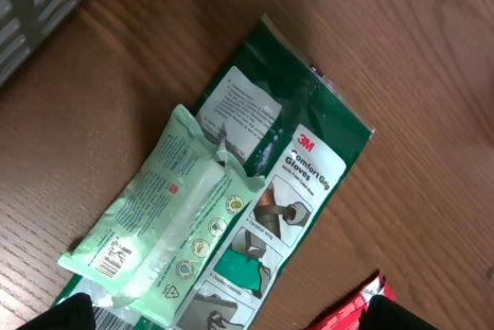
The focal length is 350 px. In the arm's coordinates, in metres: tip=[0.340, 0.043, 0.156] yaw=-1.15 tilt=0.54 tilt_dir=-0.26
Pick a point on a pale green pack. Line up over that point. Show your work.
Pale green pack: pixel (142, 254)
Where the gripper would land: (150, 235)
Gap right in the image ≈ -0.004 m
Gap up in the image ≈ -0.011 m
Image right, in the arm's axes = (cos(yaw), sin(yaw)) = (cos(-1.15), sin(-1.15)) = (0.408, -0.913)
Image up, in the arm's axes = (-sin(yaw), cos(yaw)) = (0.913, 0.408)
Move = gap right × image right + gap up × image up = -0.004 × (0.408, -0.913) + (-0.011) × (0.913, 0.408) = (-0.012, -0.001) m
Target = tip + move = (0.340, 0.043) + (-0.012, -0.001) = (0.328, 0.042) m
Length of the move = √((-0.012)² + (-0.001)²) = 0.012 m
Lined up before moving (within 0.02 m)? 0.012 < 0.02, so yes
